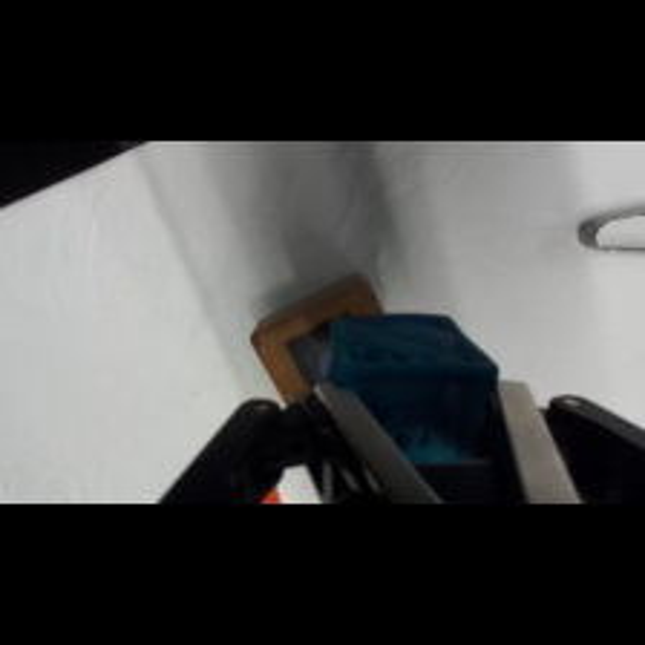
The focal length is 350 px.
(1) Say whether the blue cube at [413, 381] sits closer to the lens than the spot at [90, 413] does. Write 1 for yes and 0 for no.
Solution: 1
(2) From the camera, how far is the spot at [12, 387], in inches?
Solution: About 11.1 inches.
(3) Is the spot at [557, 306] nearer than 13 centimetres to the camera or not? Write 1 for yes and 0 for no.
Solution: 0
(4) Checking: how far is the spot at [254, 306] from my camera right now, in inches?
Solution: About 10.4 inches.
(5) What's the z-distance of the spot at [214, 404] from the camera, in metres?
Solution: Roughly 0.285 metres from the viewpoint.
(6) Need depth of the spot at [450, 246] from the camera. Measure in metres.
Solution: It's roughly 0.250 metres from the lens.
